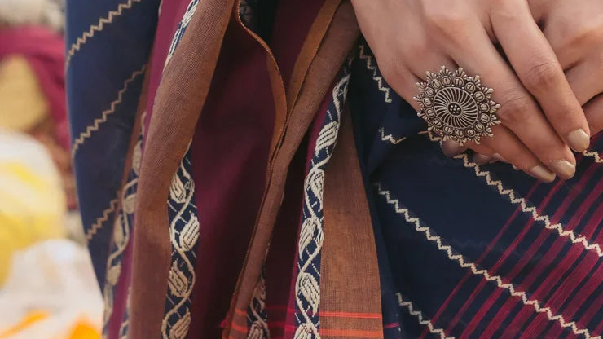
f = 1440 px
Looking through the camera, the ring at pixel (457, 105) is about 23 inches away.
